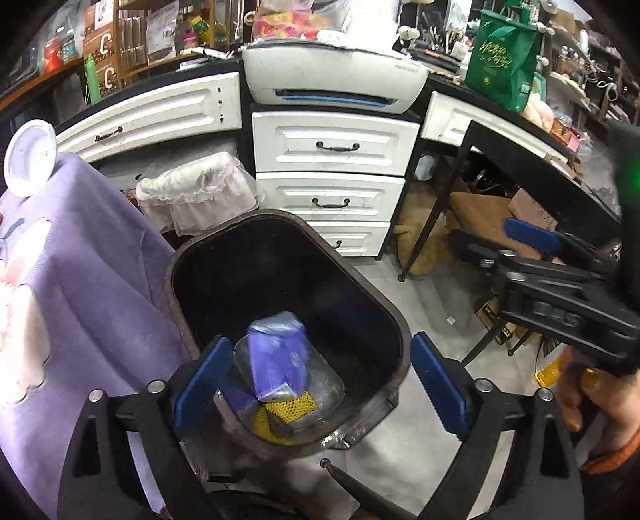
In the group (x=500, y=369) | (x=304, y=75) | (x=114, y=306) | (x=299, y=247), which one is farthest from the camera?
(x=500, y=369)

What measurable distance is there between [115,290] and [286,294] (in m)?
0.346

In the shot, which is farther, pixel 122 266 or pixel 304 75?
pixel 304 75

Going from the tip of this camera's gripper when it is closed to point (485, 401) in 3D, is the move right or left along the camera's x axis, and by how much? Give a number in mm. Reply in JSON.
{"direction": "right", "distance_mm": 53}

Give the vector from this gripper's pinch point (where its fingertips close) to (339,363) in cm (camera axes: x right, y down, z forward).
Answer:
(3.6, 14.7, 31.3)

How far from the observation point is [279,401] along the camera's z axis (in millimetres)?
424

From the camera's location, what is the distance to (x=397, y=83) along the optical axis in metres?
0.409

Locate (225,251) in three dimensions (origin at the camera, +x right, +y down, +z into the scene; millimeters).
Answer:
(-142, -25, 349)

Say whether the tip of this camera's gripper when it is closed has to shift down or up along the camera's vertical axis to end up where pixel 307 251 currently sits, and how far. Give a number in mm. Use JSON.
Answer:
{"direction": "up", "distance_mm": 59}

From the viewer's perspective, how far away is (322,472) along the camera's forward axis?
1.732 feet

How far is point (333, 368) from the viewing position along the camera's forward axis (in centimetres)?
48.2

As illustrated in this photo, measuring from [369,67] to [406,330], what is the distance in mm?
503

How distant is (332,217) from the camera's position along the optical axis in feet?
2.490

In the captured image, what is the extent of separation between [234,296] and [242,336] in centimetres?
12.8

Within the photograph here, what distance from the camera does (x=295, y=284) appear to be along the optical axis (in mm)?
436

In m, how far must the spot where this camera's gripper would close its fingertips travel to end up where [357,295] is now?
0.172

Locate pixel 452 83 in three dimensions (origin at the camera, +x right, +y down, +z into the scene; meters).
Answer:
(0.349, -0.491, 0.441)

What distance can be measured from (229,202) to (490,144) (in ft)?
2.224

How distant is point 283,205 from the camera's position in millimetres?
705

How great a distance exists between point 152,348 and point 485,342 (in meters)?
0.739

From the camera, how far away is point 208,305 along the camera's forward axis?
1.213ft

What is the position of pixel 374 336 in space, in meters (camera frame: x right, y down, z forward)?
(0.068, 0.087, 0.301)

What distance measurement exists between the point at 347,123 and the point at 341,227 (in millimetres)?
350

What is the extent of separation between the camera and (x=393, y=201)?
733mm

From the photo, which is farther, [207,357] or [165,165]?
[165,165]

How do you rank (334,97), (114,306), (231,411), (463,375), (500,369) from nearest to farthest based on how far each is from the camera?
1. (463,375)
2. (114,306)
3. (231,411)
4. (334,97)
5. (500,369)

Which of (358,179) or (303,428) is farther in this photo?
(358,179)
